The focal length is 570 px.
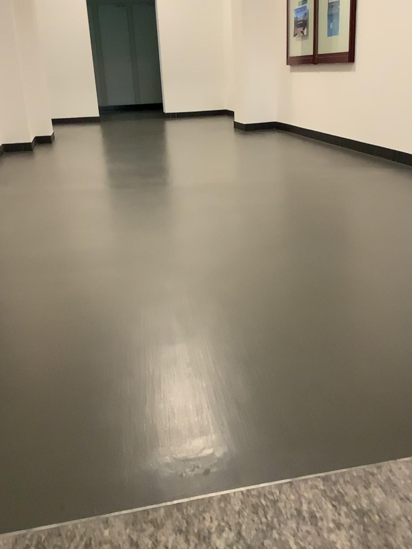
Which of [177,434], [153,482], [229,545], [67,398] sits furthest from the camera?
[67,398]

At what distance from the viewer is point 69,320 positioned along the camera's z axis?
2.08 metres

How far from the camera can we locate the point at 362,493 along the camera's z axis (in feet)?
3.75

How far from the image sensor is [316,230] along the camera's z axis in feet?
9.86

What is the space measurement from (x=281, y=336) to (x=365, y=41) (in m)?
3.83

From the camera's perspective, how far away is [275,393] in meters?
1.52

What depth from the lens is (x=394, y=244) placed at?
8.89ft

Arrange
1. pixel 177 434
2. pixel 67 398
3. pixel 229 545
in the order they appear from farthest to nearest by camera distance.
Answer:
pixel 67 398, pixel 177 434, pixel 229 545

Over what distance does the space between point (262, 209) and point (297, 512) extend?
2548 mm

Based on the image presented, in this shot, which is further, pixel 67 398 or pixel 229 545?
pixel 67 398

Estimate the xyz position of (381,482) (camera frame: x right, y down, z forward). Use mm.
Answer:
(362, 431, 1170)

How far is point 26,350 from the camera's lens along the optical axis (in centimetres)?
187

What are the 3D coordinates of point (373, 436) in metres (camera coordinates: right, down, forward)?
(0.39, 0.38, 1.32)

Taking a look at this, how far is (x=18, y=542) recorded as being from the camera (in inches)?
42.5

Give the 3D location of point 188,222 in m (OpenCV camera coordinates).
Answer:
(-0.10, -0.30, 3.29)

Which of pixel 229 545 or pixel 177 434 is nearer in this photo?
pixel 229 545

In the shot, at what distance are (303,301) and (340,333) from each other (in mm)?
305

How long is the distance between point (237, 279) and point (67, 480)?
1294mm

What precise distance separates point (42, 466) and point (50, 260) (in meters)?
1.63

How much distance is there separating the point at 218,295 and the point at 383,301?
0.62m

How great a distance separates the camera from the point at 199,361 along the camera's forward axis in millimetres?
1721

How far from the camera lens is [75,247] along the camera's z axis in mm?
2975

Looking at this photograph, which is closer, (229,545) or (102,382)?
(229,545)
